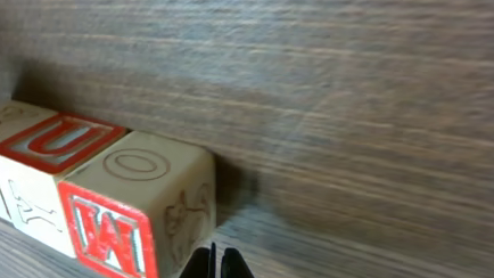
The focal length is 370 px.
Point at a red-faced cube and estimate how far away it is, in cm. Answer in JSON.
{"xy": [138, 194], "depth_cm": 8.8}
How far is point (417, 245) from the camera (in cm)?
8.6
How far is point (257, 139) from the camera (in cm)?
9.5
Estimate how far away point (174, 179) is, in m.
0.09
